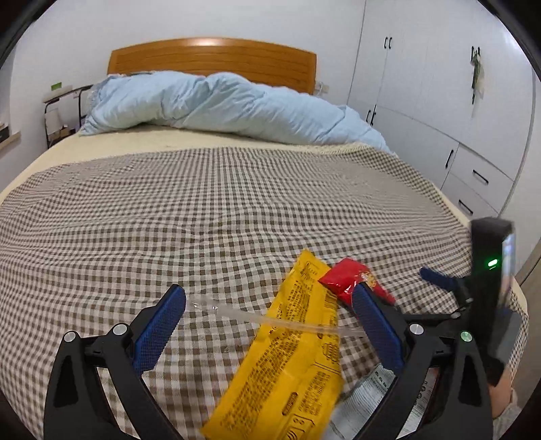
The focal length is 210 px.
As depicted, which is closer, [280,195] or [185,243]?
[185,243]

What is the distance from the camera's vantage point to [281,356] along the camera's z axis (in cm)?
13.3

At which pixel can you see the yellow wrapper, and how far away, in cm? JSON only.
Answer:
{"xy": [290, 358], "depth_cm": 13.3}

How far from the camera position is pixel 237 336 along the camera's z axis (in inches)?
6.52

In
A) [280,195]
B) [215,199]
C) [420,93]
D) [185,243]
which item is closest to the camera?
[185,243]

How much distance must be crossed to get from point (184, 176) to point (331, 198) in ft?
0.975

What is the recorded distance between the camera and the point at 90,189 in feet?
1.022

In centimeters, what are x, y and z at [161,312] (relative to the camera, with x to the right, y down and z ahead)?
(-4.8, 3.9, 8.0)

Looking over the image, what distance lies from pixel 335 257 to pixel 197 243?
18.1 centimetres

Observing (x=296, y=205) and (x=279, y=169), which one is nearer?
(x=296, y=205)

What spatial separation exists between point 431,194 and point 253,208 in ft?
2.006

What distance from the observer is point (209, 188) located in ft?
1.179

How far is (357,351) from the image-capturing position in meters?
0.166

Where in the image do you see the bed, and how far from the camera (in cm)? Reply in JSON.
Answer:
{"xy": [203, 210], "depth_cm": 30.7}

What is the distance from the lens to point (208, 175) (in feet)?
1.324

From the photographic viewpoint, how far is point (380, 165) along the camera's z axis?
2.013ft

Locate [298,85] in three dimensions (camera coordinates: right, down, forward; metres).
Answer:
(0.258, -1.198, 1.456)

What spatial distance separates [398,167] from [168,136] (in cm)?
80.8

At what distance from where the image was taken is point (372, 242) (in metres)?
0.300
